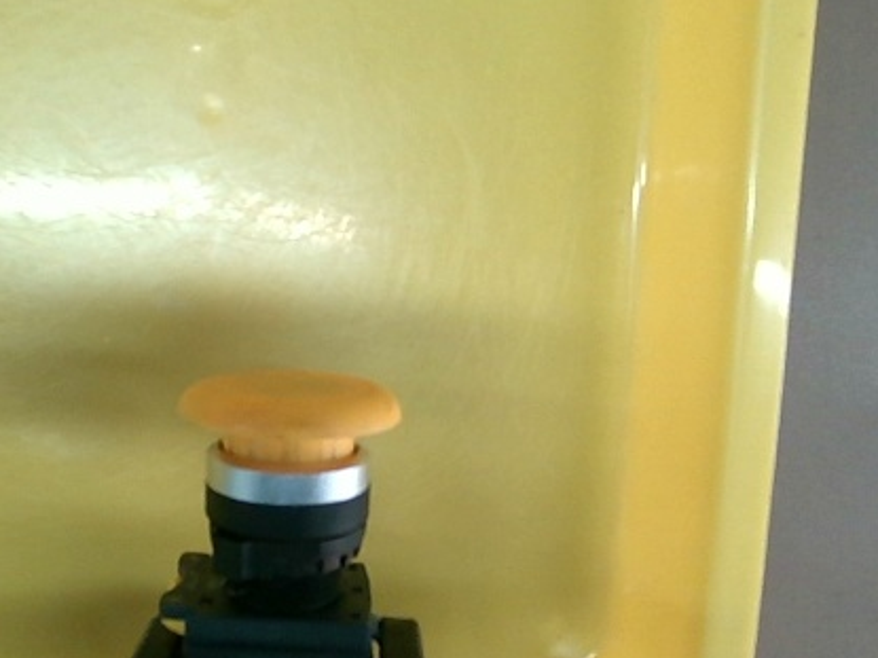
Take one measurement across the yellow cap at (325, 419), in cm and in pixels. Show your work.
True span ≈ 4.0 cm
Edges: (191, 419), (398, 419)
Apparent span = 398 - 191 = 207 px
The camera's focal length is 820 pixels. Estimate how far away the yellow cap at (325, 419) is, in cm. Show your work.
Distance = focal length × true span / apparent span = 820 × 4.0 / 207 = 15.8 cm
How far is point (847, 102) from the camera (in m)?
0.222
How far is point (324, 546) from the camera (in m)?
0.144
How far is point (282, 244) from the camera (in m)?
0.196
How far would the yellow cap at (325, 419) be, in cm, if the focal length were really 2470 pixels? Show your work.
Distance = focal length × true span / apparent span = 2470 × 4.0 / 207 = 47.7 cm
